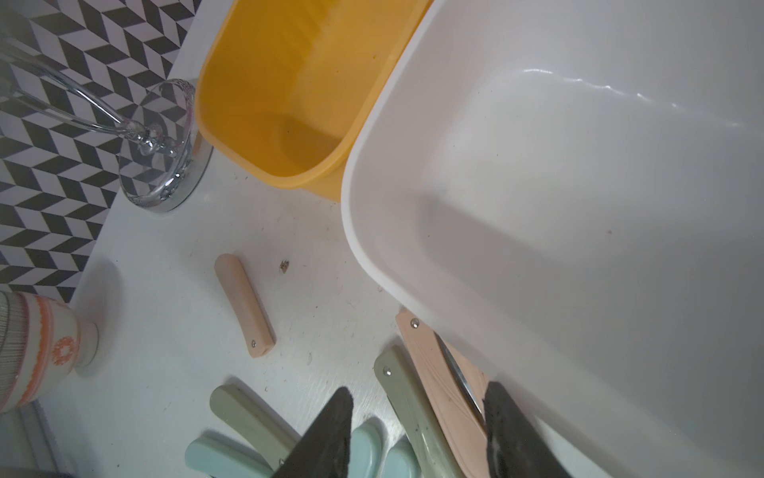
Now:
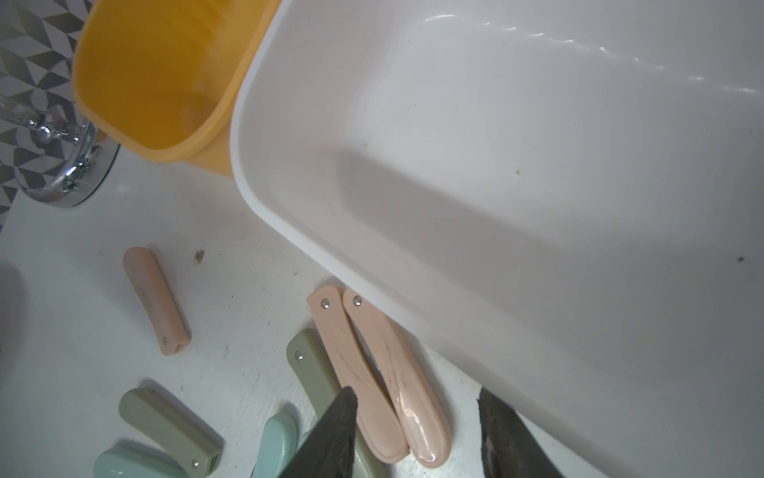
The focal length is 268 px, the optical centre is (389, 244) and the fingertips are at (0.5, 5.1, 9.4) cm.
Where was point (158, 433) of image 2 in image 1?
[246, 429]
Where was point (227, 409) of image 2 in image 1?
[309, 414]
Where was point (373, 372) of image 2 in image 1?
[465, 396]
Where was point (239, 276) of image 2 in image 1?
[323, 288]
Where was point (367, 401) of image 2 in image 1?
[459, 424]
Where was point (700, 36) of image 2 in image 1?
out of view
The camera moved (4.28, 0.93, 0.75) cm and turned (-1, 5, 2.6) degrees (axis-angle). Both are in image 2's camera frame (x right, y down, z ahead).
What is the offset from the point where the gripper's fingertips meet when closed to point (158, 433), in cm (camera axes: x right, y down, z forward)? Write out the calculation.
Match in image 1: (246, 429)
Lens distortion: small
With the camera's turn undone = (246, 429) rotated by (1, -5, -2.6) degrees = (225, 438)
Disparity in x = 225 − 158 = 67 px
Pixels from centre = 225 − 389 = -164 px
Depth = (focal length × move right − pixels from centre × move ahead) / disparity = (268 × 4.28 − (-164) × 0.75) / 67 = (1147.04 − (-123)) / 67 = 1270.04 / 67 = 19.0 cm
Right of the camera ≈ -16.5 cm
Down from the camera ≈ 12.5 cm
Offset = (right, down, depth) − fingertips = (-16.5, 12.5, 19.0) − (0.5, 5.1, 9.4) = (-17.0, 7.4, 9.6) cm
Between the fingers? no
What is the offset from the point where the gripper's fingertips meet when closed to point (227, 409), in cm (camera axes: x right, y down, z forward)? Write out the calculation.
Match in image 1: (309, 414)
Lens distortion: small
With the camera's turn undone = (309, 414) rotated by (1, -5, -2.6) degrees = (292, 416)
Disparity in x = 292 − 227 = 65 px
Pixels from centre = 292 − 389 = -97 px
Depth = (focal length × move right − pixels from centre × move ahead) / disparity = (268 × 4.28 − (-97) × 0.75) / 65 = (1147.04 − (-72.75)) / 65 = 1219.79 / 65 = 18.8 cm
Right of the camera ≈ -11.5 cm
Down from the camera ≈ 10.8 cm
Offset = (right, down, depth) − fingertips = (-11.5, 10.8, 18.8) − (0.5, 5.1, 9.4) = (-12.0, 5.7, 9.4) cm
Between the fingers? no
